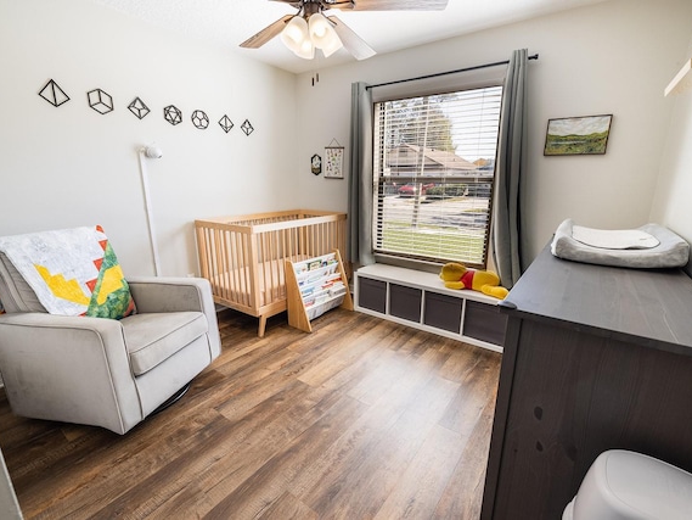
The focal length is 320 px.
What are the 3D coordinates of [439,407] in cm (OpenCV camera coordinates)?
(53, 83, 177)

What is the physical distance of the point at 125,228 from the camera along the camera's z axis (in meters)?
2.42

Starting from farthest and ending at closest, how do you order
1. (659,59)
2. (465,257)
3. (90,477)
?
(465,257) → (659,59) → (90,477)

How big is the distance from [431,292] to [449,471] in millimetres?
1369

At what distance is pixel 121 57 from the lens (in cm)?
225

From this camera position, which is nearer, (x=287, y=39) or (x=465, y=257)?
(x=287, y=39)

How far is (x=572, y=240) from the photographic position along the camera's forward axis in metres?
1.35

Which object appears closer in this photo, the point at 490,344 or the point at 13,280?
the point at 13,280

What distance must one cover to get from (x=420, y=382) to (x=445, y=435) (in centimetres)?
42

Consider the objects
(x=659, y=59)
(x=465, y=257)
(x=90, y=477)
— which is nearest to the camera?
(x=90, y=477)

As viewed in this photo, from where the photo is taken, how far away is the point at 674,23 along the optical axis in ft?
5.70

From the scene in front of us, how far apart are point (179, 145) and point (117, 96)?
0.48 m

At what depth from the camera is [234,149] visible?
303 centimetres

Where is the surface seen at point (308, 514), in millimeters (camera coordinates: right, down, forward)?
(-139, 960, 1210)

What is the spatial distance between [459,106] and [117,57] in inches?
97.5

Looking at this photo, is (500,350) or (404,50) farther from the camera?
(404,50)

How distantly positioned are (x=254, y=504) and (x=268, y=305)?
4.90 ft

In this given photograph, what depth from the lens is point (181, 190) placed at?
8.88 ft

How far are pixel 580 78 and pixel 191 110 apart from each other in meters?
2.88

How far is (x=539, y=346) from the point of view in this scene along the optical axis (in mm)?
830

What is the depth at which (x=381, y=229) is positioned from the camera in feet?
10.3

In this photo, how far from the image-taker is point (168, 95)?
253 centimetres

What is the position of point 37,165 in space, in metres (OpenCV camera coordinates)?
(-1.85, -0.57, 2.00)
